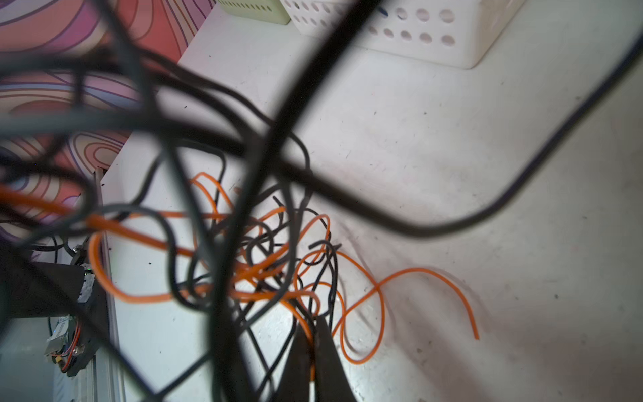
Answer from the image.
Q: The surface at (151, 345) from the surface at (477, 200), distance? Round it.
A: about 30 centimetres
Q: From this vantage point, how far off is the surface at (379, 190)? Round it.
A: about 15 centimetres
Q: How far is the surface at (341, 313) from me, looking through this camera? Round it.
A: about 14 centimetres
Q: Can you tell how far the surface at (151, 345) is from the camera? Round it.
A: about 22 centimetres
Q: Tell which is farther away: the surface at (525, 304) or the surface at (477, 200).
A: the surface at (477, 200)
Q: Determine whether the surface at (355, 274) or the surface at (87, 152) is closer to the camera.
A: the surface at (355, 274)
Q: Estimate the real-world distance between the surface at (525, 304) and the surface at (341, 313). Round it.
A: about 9 centimetres
